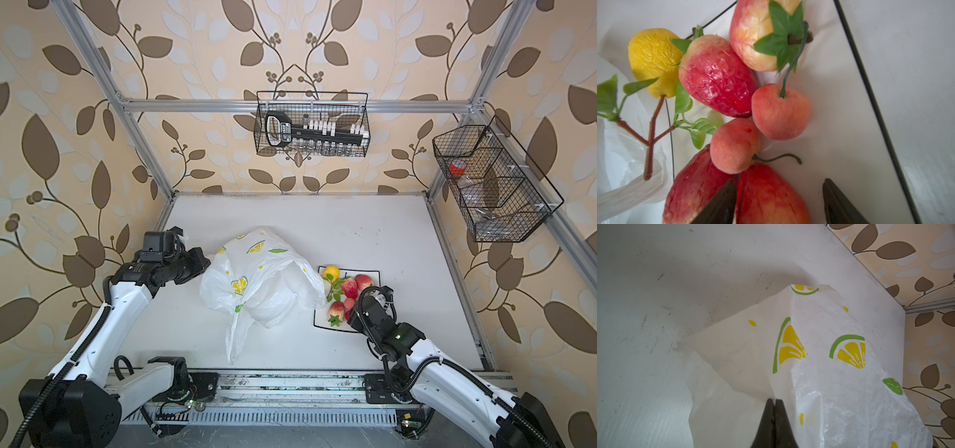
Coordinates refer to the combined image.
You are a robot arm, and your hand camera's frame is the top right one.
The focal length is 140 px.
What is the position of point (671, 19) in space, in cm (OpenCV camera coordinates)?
(-16.1, -13.2, 20.9)

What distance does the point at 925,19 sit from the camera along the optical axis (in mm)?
89

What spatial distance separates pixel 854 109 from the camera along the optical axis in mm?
101

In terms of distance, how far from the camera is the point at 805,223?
0.295ft

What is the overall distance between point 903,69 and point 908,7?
1.66 inches

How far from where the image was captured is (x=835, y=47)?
108 mm

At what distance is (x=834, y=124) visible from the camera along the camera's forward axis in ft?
0.349

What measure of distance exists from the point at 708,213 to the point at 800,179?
71mm

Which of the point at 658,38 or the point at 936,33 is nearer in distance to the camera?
the point at 936,33

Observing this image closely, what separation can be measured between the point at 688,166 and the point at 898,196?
0.524 ft

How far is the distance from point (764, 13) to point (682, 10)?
0.196 metres

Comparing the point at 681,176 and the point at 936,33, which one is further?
the point at 681,176

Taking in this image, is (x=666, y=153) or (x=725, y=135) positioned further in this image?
(x=666, y=153)

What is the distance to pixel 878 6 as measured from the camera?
10.0 centimetres

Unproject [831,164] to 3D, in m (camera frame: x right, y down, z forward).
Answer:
(0.043, 0.037, 0.106)

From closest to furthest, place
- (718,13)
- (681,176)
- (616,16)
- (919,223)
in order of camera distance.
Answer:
(919,223)
(681,176)
(718,13)
(616,16)

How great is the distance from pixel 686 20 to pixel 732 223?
23.7 centimetres

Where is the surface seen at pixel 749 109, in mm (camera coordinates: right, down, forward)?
(-22, -2, 119)

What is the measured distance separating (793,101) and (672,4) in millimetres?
257

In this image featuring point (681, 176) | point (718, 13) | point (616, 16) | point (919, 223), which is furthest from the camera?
point (616, 16)

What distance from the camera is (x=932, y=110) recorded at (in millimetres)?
85

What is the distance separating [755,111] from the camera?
0.306ft

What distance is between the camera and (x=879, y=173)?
0.307ft
